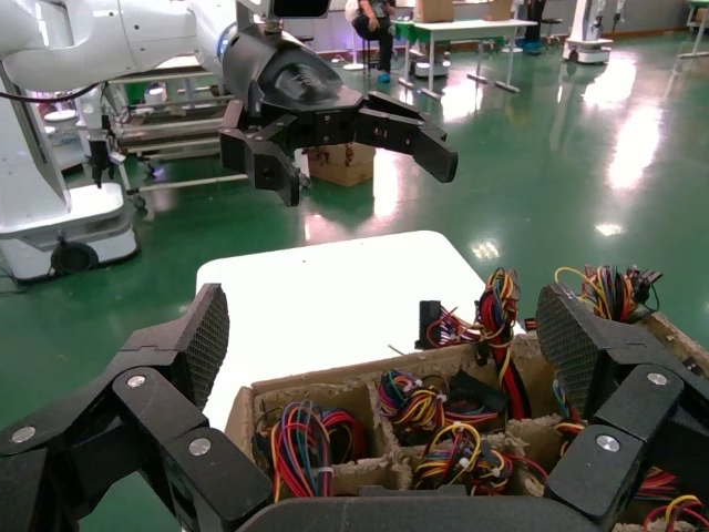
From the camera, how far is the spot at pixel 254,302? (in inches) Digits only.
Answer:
38.1
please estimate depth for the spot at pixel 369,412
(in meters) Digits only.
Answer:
0.418
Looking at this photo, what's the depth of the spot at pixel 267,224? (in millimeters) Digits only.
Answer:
2778
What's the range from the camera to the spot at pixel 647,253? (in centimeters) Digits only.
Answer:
240.2
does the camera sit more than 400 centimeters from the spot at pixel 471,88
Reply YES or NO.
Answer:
YES
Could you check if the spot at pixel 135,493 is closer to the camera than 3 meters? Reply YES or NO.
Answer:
YES
